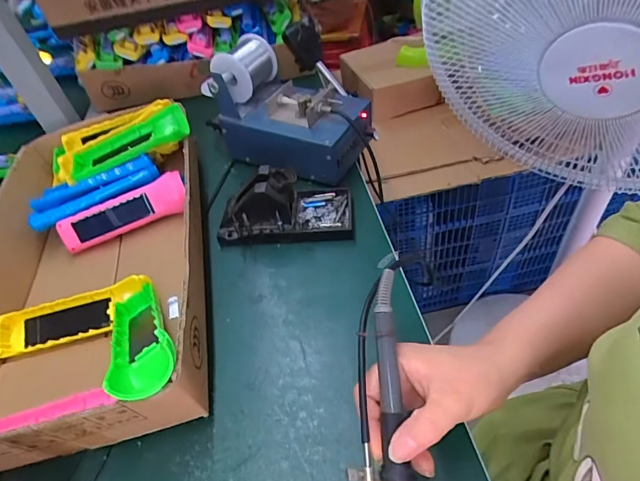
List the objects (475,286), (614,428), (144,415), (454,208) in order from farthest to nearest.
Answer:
(475,286) > (454,208) > (144,415) > (614,428)

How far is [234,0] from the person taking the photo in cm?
67.3

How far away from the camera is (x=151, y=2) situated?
63.9 centimetres

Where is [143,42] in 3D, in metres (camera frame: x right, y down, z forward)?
(-0.304, -0.340, 0.702)

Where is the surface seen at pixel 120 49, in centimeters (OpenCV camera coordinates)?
(-34.1, -32.6, 69.7)

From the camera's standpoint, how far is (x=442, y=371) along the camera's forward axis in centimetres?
26.7

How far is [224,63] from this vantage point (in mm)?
523

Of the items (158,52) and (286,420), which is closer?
(286,420)

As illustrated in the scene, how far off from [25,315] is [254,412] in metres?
0.26

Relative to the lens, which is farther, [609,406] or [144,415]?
[144,415]

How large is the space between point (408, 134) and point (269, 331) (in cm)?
65.3

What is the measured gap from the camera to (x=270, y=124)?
534 mm

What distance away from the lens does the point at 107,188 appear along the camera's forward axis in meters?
0.50

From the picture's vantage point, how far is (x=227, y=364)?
0.39 meters

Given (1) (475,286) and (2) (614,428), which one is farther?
(1) (475,286)

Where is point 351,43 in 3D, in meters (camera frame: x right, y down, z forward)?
(0.108, -0.680, 1.412)

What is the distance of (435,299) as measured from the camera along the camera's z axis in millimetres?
1184

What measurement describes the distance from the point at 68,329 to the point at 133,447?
0.15 meters

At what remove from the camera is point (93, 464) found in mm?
337

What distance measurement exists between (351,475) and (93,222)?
41.1 cm

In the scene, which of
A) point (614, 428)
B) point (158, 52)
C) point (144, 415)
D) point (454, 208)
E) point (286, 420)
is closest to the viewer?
point (614, 428)

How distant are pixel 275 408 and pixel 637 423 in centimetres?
25.5

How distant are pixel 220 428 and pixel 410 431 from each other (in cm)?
18.0
